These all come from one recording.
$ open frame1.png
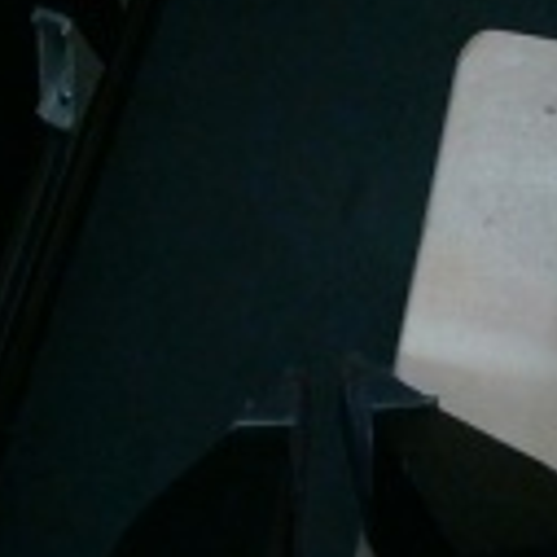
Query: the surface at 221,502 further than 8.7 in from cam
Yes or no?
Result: no
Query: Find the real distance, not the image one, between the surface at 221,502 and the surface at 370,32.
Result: 9.0 in
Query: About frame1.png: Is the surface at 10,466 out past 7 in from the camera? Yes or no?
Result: yes
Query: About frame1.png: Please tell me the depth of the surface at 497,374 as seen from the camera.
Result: 5.5 in
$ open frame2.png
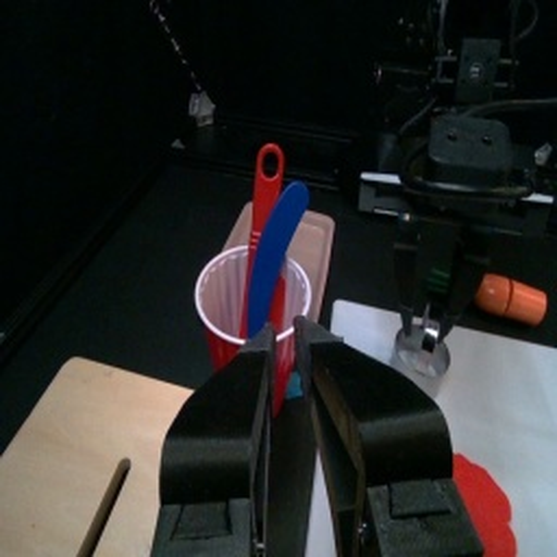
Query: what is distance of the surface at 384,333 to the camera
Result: 15.9 in
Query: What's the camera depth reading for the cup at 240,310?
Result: 13.2 in
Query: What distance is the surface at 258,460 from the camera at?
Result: 3.1 in
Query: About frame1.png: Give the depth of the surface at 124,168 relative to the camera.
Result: 12.0 in
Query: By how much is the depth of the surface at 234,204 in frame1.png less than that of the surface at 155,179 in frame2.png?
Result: 12.6 in
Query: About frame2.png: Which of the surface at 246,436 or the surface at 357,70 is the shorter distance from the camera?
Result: the surface at 246,436
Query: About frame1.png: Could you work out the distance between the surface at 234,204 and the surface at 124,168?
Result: 2.1 in
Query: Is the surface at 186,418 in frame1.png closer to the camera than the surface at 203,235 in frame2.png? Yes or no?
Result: yes
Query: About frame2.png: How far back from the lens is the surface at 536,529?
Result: 11.0 in
